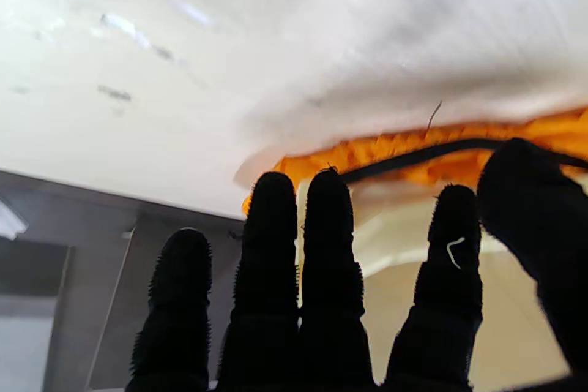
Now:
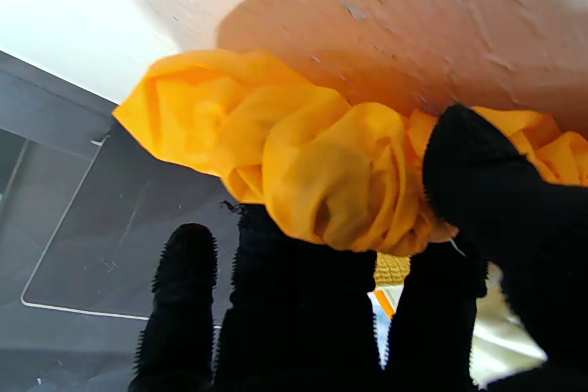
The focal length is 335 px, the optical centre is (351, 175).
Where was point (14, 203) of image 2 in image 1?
[67, 305]
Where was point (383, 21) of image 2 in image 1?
[336, 99]
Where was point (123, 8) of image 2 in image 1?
[143, 128]
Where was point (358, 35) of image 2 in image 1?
[321, 111]
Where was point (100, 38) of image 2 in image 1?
[125, 151]
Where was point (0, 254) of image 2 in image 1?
[63, 351]
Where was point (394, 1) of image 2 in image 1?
[339, 87]
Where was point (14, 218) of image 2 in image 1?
[69, 317]
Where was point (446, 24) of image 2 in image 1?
[379, 92]
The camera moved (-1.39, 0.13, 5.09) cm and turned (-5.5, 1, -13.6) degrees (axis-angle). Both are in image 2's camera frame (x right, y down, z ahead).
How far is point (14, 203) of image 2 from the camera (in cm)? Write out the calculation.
Match in image 1: (67, 305)
Lens distortion: too large to triangulate
Depth by eye ≈ 34.1 cm
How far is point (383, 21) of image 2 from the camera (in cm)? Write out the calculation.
Match in image 1: (336, 99)
Lens distortion: small
Corrected for the turn = (336, 99) rotated by (5.5, -1, 13.6) degrees = (352, 62)
Disparity in y = 62 - 21 = 41 px
Pixels from centre = 62 - 175 = -113 px
Depth = (focal length × move down - pixels from centre × move ahead) / disparity = (335 × 0.13 - (-113) × 5.09) / 41 = (43.55 - (-575.17)) / 41 = 618.72 / 41 = 15.1 cm
